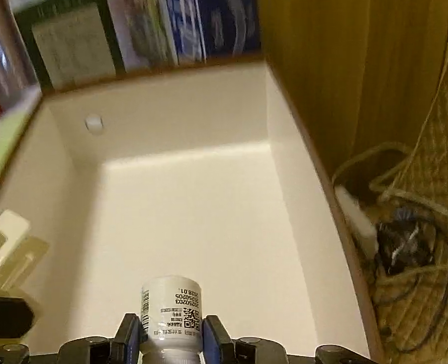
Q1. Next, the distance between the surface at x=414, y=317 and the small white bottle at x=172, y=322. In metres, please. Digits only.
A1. 0.633

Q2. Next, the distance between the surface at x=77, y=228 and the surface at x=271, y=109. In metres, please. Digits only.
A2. 0.238

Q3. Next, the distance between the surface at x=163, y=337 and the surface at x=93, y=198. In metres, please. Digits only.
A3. 0.306

